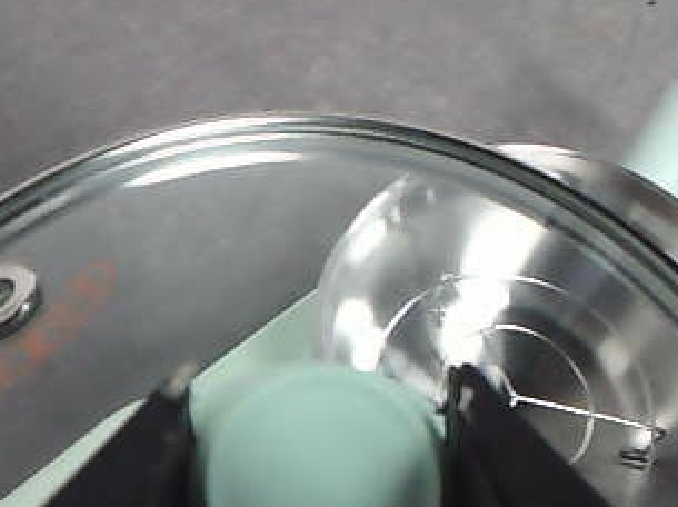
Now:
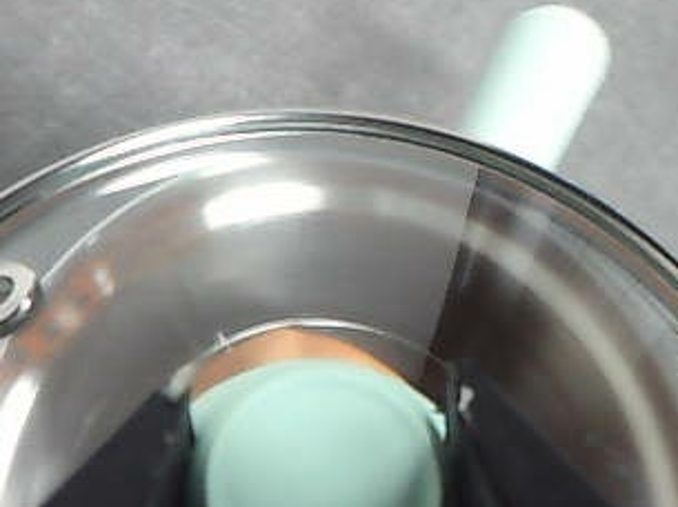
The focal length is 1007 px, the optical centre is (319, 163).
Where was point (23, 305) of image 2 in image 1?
moved
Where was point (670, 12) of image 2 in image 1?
out of view
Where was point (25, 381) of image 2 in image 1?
moved
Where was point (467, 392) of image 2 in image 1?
on the gripper
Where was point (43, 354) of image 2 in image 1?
moved
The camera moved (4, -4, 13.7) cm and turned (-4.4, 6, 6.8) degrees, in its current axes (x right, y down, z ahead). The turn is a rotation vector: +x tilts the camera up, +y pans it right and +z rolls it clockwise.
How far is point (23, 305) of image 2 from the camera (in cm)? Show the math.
In image 1: it moved, so can't triangulate
Depth ≈ 16.6 cm
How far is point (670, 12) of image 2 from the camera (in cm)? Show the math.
In image 1: out of view, so can't triangulate
Depth ≈ 45.3 cm
